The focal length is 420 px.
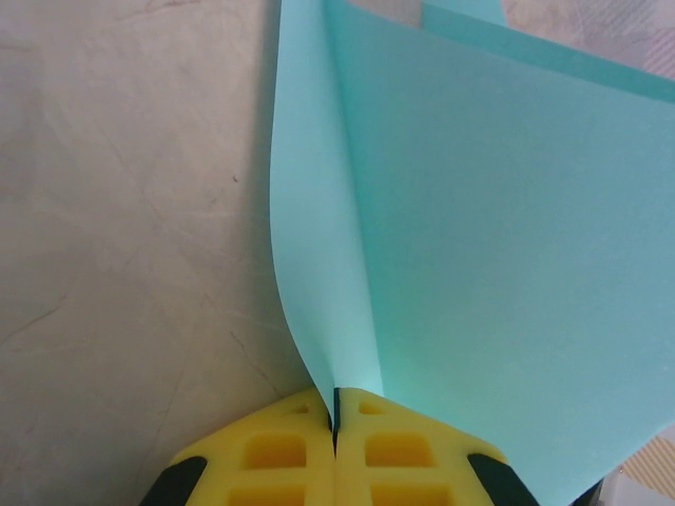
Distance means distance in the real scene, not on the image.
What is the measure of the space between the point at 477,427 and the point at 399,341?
3.5cm

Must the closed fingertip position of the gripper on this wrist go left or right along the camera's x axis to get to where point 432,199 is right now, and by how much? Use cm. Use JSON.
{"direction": "right", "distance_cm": 2.1}

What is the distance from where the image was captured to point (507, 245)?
0.317ft

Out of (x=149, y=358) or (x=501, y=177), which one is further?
(x=501, y=177)

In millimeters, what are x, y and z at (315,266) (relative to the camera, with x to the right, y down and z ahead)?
(-3, 2, 82)

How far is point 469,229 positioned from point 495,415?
0.170 ft

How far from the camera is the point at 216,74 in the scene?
61mm

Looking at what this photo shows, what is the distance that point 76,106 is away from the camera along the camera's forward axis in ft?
0.163

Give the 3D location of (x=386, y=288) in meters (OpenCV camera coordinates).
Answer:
(0.013, 0.008, 0.095)

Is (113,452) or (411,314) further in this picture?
(411,314)

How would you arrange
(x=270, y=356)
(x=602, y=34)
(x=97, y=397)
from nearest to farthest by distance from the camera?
1. (x=97, y=397)
2. (x=270, y=356)
3. (x=602, y=34)

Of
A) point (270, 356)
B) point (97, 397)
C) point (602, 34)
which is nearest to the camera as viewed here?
point (97, 397)

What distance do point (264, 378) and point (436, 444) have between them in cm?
3.4

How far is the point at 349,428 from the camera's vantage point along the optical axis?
0.233 feet

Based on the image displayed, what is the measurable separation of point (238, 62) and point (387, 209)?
0.140 feet

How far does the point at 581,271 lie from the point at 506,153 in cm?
3.6

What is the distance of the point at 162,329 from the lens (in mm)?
64

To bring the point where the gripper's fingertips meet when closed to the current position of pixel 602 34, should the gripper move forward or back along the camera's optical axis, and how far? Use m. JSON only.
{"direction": "forward", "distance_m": 0.079}

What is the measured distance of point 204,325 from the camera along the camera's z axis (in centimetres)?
6.9

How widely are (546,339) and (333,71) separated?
83 millimetres

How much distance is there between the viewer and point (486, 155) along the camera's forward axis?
0.296 ft

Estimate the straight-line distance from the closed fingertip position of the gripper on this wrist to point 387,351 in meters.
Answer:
0.019

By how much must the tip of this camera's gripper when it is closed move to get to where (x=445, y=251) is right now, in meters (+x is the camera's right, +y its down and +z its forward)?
(0.025, -0.036, 0.002)

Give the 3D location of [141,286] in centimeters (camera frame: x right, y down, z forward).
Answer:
(-2.8, 0.5, 6.0)

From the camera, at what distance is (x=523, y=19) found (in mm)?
122

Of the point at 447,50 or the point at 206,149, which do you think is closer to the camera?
the point at 206,149

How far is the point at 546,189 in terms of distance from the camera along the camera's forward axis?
3.69 inches
